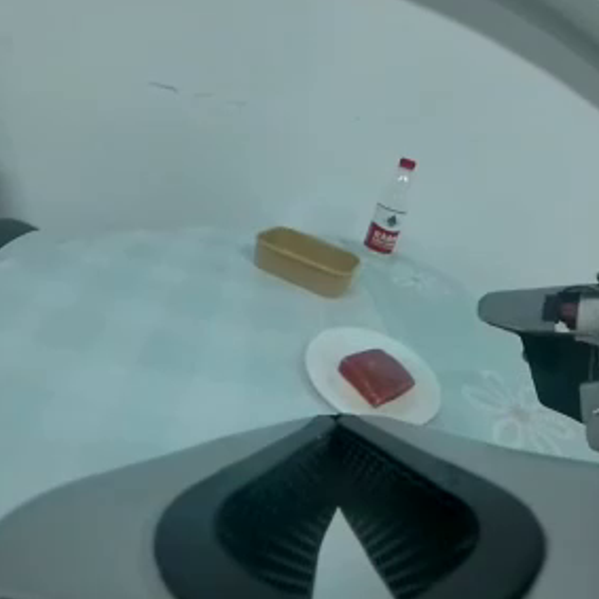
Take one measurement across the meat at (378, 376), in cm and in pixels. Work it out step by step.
Actual span ≈ 6.1 cm
Edges: (356, 354), (398, 396)
Span in the image = √((398 - 356)² + (396 - 354)²) = 59 px
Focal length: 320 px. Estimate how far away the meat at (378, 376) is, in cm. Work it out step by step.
Depth = focal length · actual span / span in the image = 320 · 6.1 / 59 = 33.1 cm
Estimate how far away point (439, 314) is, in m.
0.546
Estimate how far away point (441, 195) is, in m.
0.783
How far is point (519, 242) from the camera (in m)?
0.840
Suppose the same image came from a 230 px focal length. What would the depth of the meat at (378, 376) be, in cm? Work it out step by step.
Depth = focal length · actual span / span in the image = 230 · 6.1 / 59 = 23.8 cm
